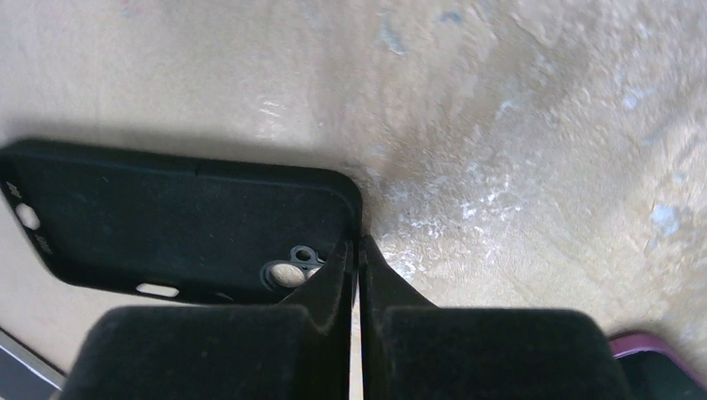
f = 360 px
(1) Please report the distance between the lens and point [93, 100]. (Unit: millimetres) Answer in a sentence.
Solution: The distance between the lens and point [93, 100] is 133 millimetres.
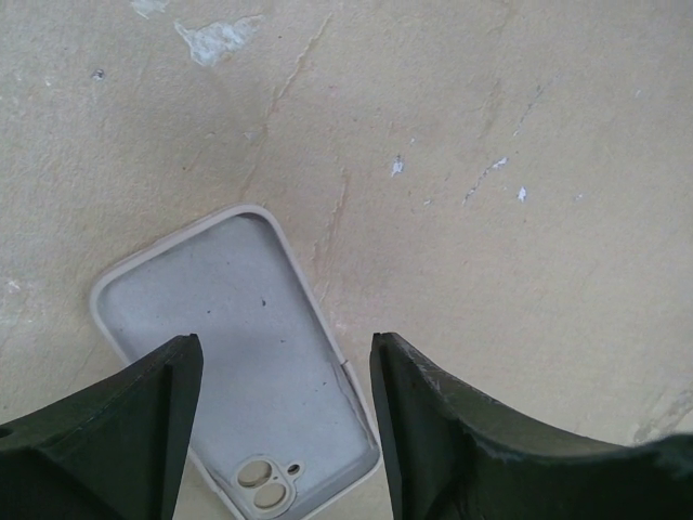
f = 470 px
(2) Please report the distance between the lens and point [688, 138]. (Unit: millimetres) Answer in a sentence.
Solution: The distance between the lens and point [688, 138] is 267 millimetres.
